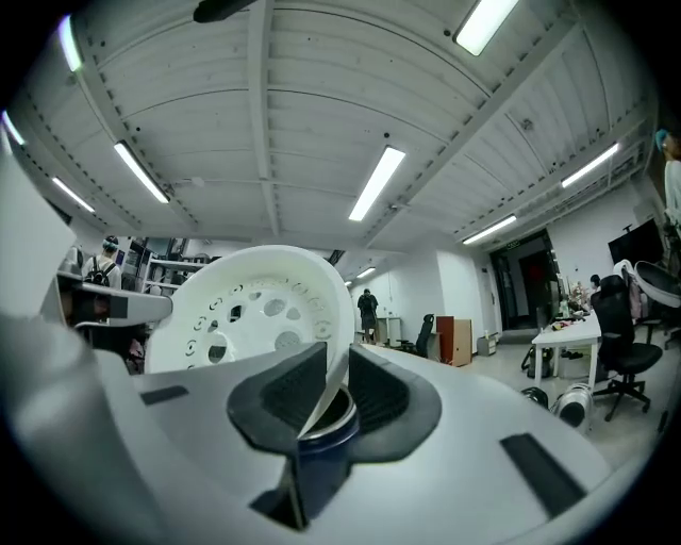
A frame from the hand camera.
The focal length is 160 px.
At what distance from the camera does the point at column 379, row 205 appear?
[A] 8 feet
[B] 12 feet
[A]
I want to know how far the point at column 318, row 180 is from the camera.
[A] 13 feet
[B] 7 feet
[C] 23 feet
[B]
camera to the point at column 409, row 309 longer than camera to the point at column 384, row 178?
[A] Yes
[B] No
[A]
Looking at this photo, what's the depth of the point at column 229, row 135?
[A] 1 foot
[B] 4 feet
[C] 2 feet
[B]
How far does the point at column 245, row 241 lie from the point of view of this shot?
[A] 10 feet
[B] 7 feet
[A]
